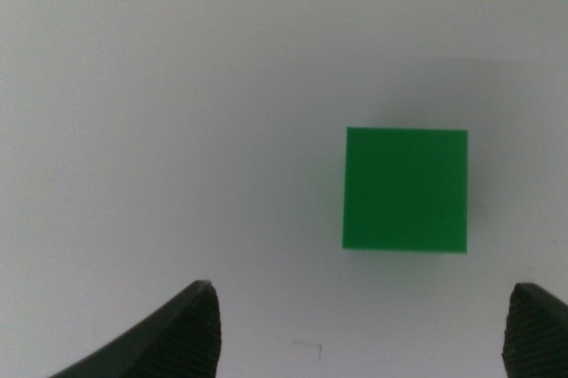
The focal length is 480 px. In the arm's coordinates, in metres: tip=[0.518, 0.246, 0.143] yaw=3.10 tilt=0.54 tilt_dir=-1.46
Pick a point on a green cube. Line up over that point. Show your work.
Green cube: at (406, 189)
Going straight down, the gripper lands at: (372, 296)
Gap right in the image ≈ 0.014 m
Gap up in the image ≈ 0.044 m
Image right, in the arm's axes = (cos(yaw), sin(yaw)) = (cos(3.10), sin(3.10)) = (-0.999, 0.042)
Image up, in the arm's axes = (-sin(yaw), cos(yaw)) = (-0.042, -0.999)
Move = gap right * image right + gap up * image up = 0.014 * (-0.999, 0.042) + 0.044 * (-0.042, -0.999) = (-0.016, -0.043) m
New position = tip + move = (0.518, 0.246) + (-0.016, -0.043) = (0.502, 0.203) m
Distance to move = sqrt((-0.016)^2 + (-0.043)^2) = 0.046 m
Lined up to begin with (within 0.02 m)? 0.046 >= 0.02, so no
